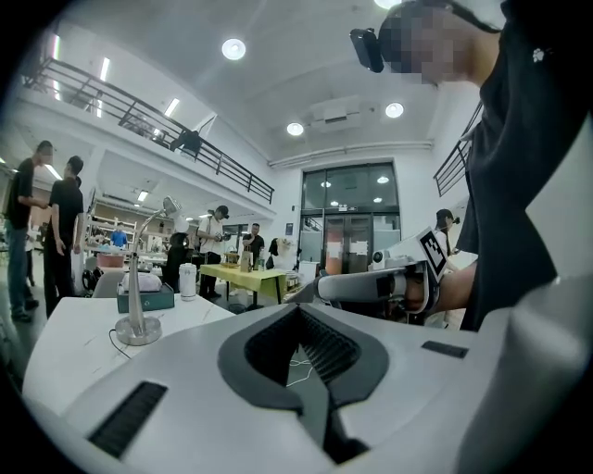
Measured from the camera, the farther of the spot at pixel <384, 155> and the yellow table seen at <243, 275> is the spot at pixel <384, 155>.
Measured from the camera, the farther of the white cup seen at <188, 280> and the spot at pixel <320, 172> is the spot at pixel <320, 172>.
Measured from the camera, the farther of the spot at pixel <285, 222> and the spot at pixel <234, 202> is the spot at pixel <285, 222>.
Measured from the camera, the farther of the spot at pixel <188, 202> and the spot at pixel <245, 161> is the spot at pixel <245, 161>.
In camera coordinates, the spot at pixel <287, 257> has a depth of 15.6 feet.
The yellow table seen at <243, 275> and the white cup seen at <188, 280> are 3.2 feet apart.
